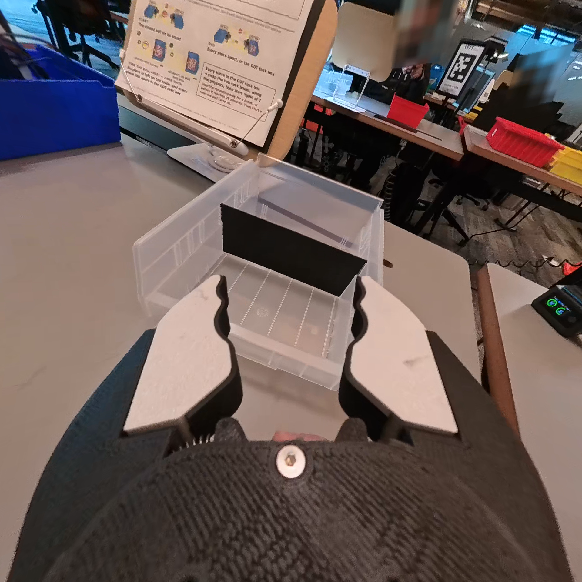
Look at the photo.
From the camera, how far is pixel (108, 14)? about 275.5 centimeters
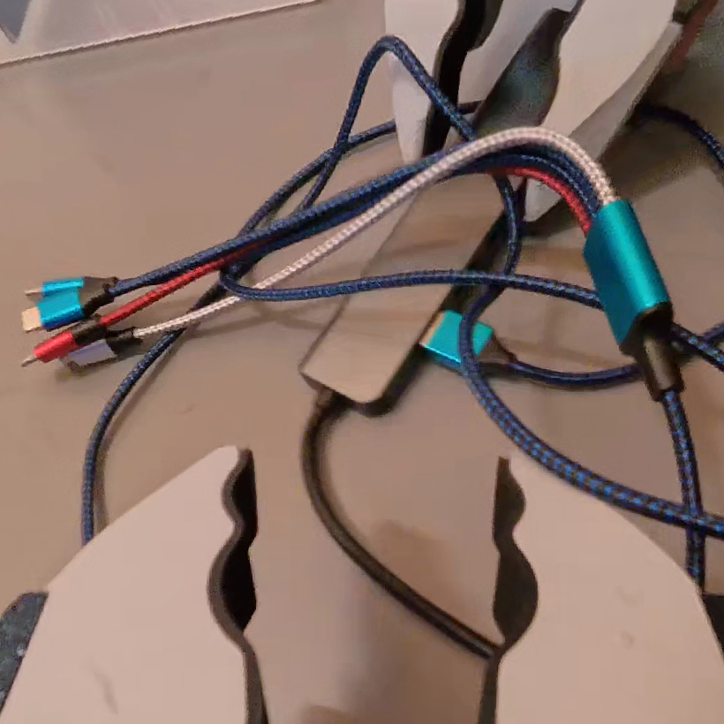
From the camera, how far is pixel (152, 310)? about 24.5 centimeters
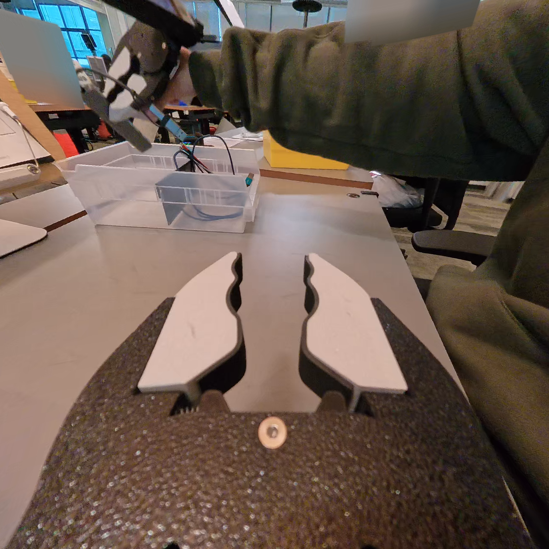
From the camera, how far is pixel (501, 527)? about 4.0 centimeters
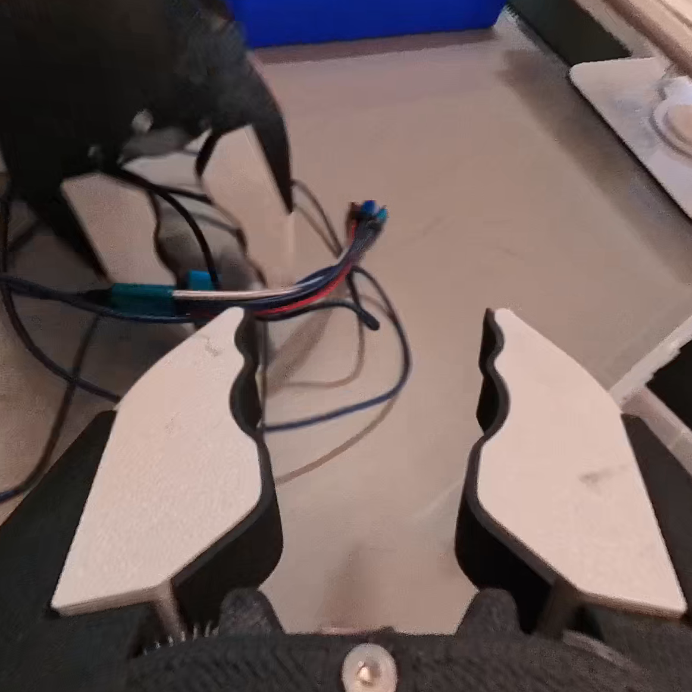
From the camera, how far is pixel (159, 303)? about 21.2 centimeters
